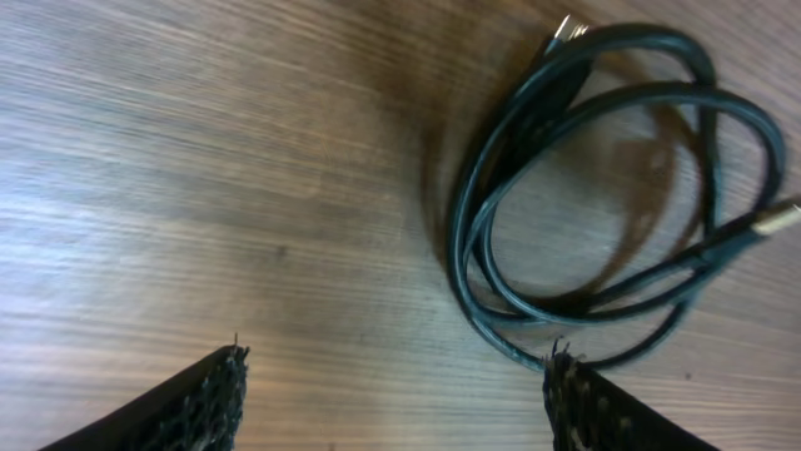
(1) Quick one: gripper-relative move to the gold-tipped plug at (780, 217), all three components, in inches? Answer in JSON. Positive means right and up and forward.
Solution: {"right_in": 4.6, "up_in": 0.8, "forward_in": 1.7}
